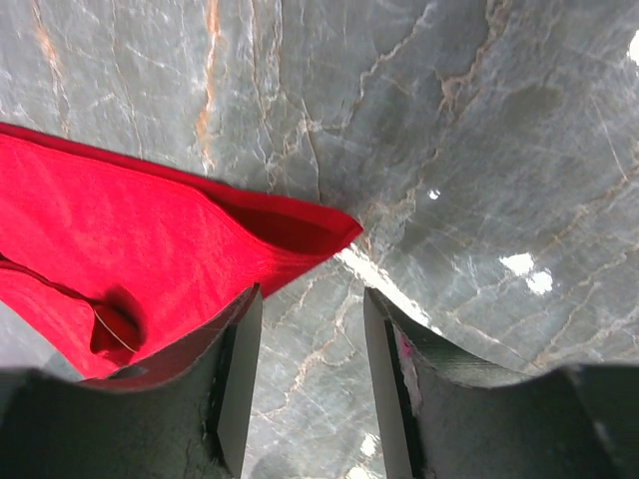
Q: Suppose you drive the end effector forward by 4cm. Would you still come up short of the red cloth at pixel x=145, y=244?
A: Yes.
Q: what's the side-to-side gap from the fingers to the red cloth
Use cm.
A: 10.6cm left, approximately.
